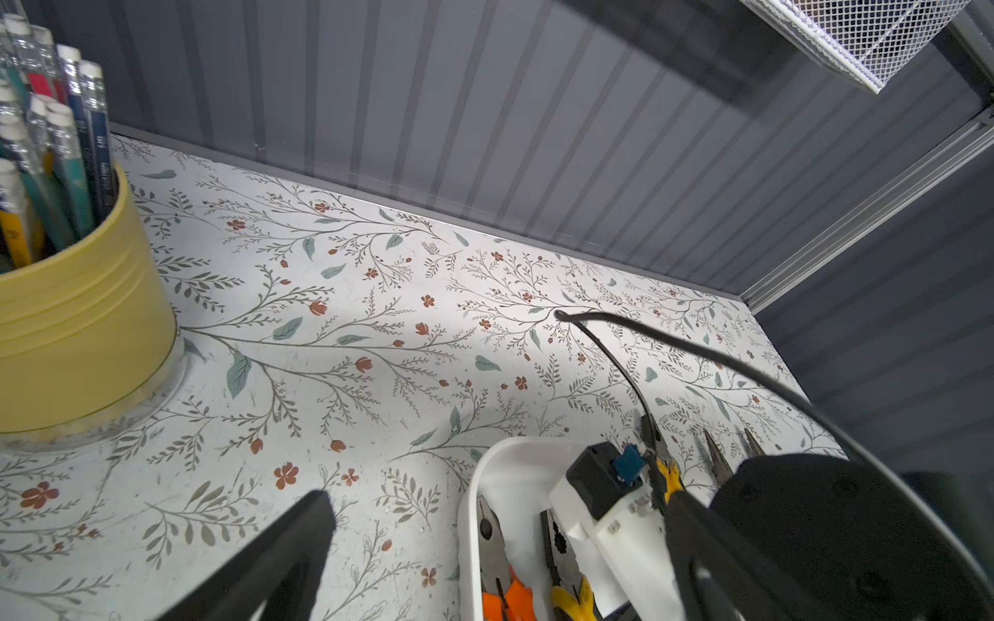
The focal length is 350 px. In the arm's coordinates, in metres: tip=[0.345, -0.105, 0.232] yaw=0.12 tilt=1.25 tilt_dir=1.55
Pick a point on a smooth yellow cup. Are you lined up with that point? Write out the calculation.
Smooth yellow cup: at (88, 320)
Going straight down, the gripper lands at: (368, 599)
Offset right in the picture ~ -0.172 m
Offset up in the picture ~ 0.084 m
Picture right, in the arm's axes = (cos(yaw), sin(yaw)) = (cos(0.12), sin(0.12)) = (0.993, 0.120)
Picture up, in the arm's axes = (-sin(yaw), cos(yaw)) = (-0.120, 0.993)
Move = offset right * picture right + offset up * picture up = -0.172 * (0.993, 0.120) + 0.084 * (-0.120, 0.993) = (-0.181, 0.063) m
New position = tip + move = (0.345, -0.105) + (-0.181, 0.063) = (0.164, -0.042) m
Distance to move = sqrt((-0.181)**2 + 0.063**2) = 0.192 m
Lined up (within 0.02 m)? 0.192 >= 0.02, so no
